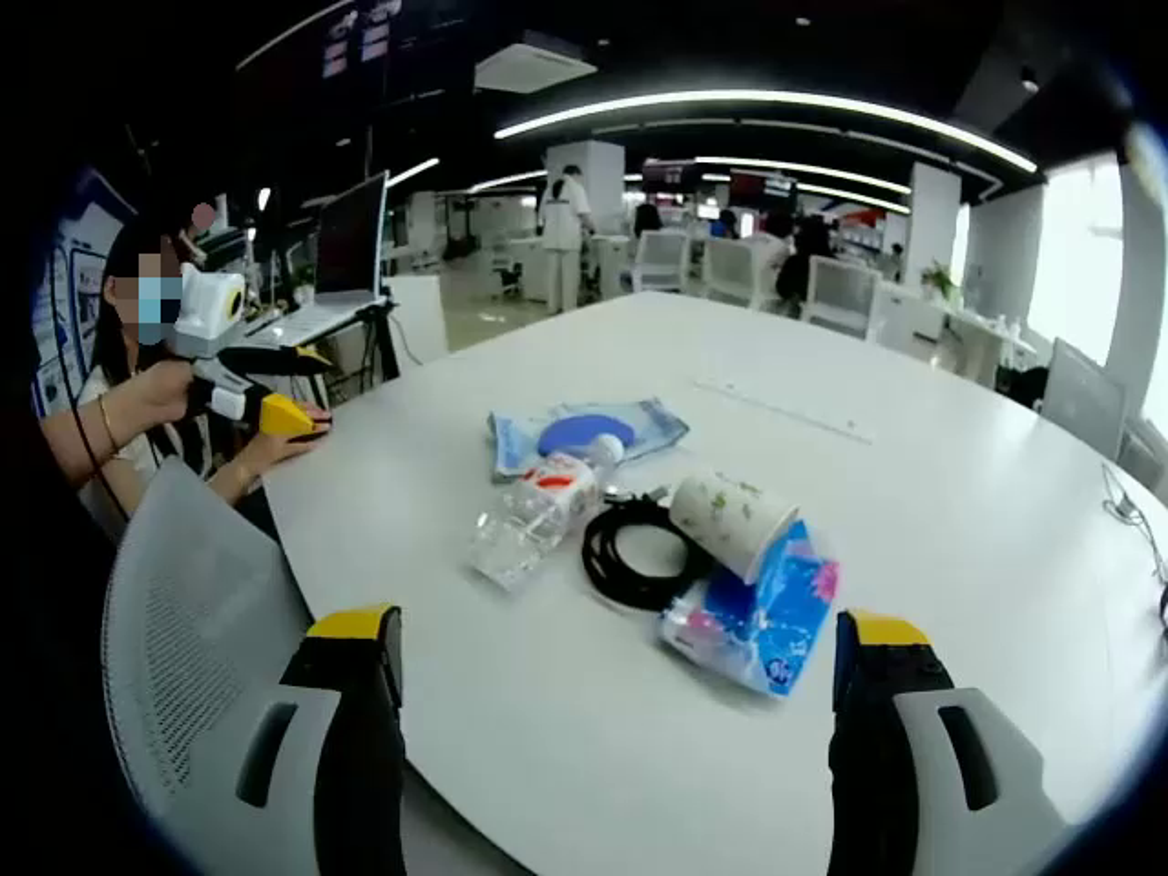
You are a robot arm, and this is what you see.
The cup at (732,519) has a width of 5.6 centimetres.
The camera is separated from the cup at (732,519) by 25.0 centimetres.
